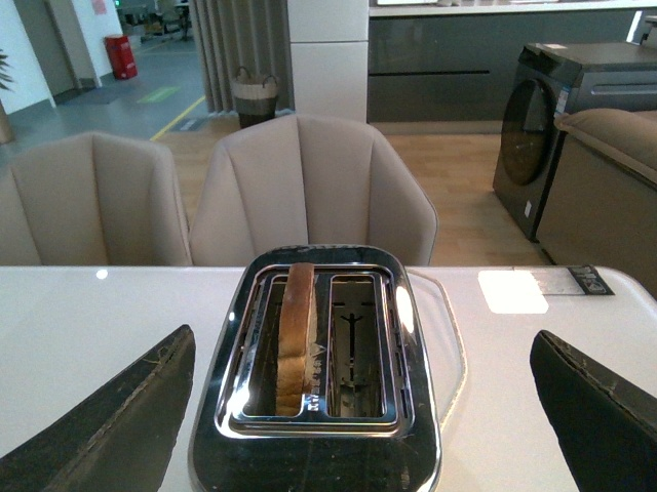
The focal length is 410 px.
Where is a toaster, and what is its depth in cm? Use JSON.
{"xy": [412, 451], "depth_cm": 22.8}
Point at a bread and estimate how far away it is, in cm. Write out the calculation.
Pixel: (297, 334)
Edges: (278, 338), (308, 340)
Apparent size = √((308 − 278)² + (340 − 338)²) = 30 px
Physical size ≈ 2.0 cm
Depth = focal length × physical size / apparent size = 410 × 2.0 / 30 = 27.3 cm
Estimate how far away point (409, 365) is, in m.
0.28
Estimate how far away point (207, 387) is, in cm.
27.4
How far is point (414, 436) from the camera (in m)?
0.24
